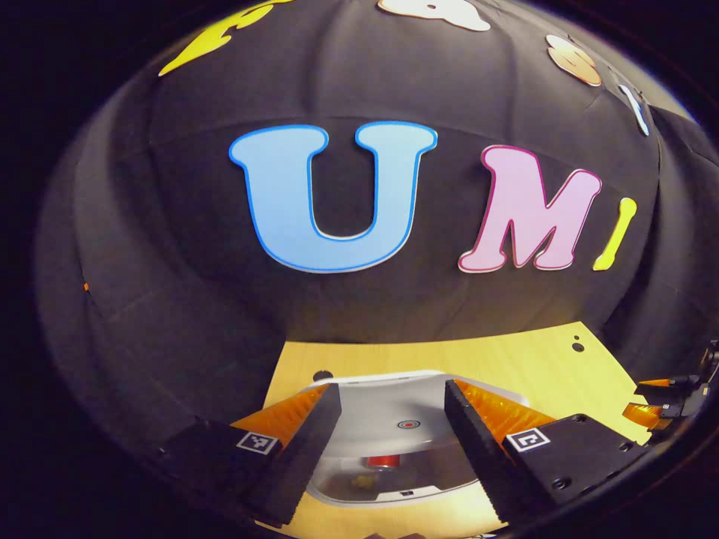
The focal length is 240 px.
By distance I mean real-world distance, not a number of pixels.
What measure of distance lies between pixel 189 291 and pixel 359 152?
55.3 cm

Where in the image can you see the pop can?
(384, 461)

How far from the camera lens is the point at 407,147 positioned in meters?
0.33

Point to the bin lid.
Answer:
(399,419)

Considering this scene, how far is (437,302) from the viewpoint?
545mm

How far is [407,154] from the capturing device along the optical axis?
0.34 m

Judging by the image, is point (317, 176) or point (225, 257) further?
point (225, 257)

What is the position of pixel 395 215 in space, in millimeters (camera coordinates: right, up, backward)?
(60, 107, -402)

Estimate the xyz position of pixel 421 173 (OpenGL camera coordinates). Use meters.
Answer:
(0.098, 0.183, -0.360)

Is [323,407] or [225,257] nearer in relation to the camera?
[323,407]

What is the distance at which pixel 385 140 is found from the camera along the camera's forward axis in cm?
32.6

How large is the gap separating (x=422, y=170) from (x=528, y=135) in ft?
0.74

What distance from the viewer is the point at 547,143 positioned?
0.29 meters

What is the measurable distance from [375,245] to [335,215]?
0.324 feet

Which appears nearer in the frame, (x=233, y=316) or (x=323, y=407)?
(x=323, y=407)

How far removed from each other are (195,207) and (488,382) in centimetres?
84.4

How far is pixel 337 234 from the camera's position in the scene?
429mm

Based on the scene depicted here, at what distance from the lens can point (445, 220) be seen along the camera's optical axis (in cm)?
41.3

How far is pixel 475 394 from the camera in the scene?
0.12m
